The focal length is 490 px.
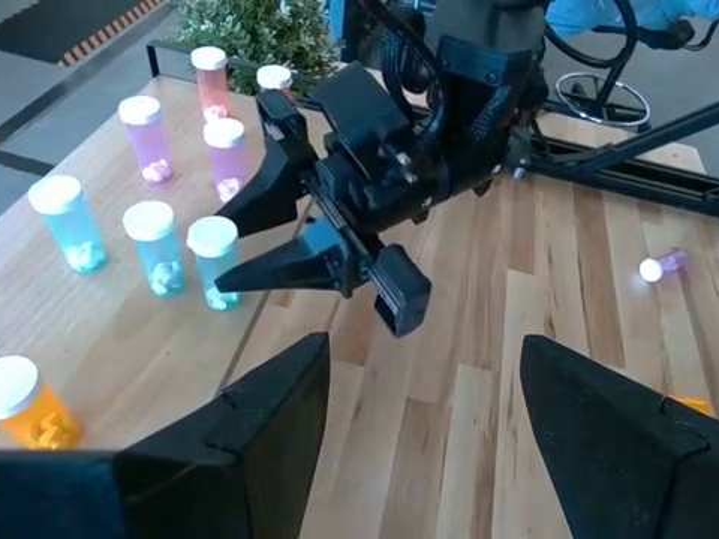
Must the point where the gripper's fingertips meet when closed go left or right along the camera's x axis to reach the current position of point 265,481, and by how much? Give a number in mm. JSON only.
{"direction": "left", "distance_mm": 30}

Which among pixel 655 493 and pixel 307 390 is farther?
pixel 307 390

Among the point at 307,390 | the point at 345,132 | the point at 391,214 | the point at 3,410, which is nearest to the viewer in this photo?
the point at 307,390

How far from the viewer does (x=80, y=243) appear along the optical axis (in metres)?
0.315

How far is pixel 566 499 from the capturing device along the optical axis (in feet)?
0.274

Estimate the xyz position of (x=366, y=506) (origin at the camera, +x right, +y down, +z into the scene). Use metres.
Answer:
(0.006, 0.191, 0.389)

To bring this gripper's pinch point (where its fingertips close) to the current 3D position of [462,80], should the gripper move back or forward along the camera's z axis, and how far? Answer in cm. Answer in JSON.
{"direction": "forward", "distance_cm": 14.5}

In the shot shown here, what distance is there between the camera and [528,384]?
0.101 meters

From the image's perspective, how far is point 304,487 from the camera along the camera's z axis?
87 mm

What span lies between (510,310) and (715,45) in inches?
146.68

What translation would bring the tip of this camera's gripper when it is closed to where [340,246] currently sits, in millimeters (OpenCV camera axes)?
(-28, -33, 175)

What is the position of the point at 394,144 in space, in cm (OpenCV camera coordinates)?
(1.9, -6.7, 26.0)

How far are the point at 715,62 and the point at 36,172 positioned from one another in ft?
12.191

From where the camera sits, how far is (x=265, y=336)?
0.483 meters

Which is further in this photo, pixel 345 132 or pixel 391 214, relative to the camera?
pixel 391 214

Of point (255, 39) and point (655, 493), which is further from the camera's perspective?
point (255, 39)

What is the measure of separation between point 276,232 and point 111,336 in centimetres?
13.5

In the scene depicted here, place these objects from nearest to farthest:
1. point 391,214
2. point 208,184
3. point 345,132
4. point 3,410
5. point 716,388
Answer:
1. point 3,410
2. point 345,132
3. point 391,214
4. point 208,184
5. point 716,388

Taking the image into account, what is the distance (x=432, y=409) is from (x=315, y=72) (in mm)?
405

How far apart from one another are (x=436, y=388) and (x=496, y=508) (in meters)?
0.116

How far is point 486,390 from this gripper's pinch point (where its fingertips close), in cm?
38.4

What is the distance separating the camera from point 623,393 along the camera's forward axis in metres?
0.073

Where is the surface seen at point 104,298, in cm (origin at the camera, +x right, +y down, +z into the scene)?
(-16.2, 1.9, 31.8)

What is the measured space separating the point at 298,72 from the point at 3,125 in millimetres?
1921

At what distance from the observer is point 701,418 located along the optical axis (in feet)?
0.212

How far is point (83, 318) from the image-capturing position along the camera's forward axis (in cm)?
30.8

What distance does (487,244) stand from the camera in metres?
0.594
